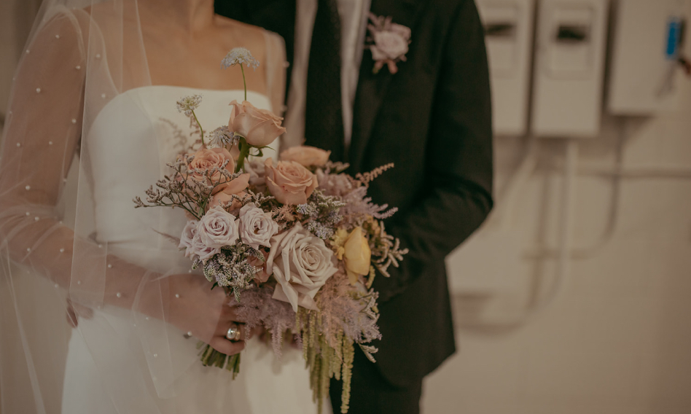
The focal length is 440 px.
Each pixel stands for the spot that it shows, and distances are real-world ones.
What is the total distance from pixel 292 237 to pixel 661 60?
4.35 ft

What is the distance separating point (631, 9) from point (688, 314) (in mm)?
1043

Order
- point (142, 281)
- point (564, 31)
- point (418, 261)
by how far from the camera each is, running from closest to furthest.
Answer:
point (142, 281) < point (418, 261) < point (564, 31)

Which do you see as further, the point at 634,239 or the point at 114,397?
the point at 634,239

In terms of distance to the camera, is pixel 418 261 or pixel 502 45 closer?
pixel 418 261

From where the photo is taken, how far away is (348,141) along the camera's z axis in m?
1.06

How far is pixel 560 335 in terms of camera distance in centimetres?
159

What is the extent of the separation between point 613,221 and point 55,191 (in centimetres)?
162

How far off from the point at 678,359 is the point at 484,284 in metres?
0.77

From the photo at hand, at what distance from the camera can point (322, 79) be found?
1.04 meters

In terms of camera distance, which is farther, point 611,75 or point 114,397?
point 611,75

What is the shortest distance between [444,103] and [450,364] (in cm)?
102

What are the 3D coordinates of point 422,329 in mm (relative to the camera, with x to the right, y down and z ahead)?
(185, 295, 1066)

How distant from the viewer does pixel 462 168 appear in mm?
1010

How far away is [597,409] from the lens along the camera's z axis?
63.0 inches

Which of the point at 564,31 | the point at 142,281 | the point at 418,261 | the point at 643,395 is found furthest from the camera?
the point at 643,395

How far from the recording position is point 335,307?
0.73m

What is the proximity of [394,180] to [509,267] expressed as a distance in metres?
0.65

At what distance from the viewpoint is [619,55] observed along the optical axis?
4.44 feet

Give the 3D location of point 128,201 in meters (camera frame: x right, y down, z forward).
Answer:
(-0.41, -0.01, 0.82)

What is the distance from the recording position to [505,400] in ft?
5.32

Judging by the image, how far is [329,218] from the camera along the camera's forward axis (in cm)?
72

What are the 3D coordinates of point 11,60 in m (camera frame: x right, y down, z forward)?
(-1.02, -0.45, 1.32)
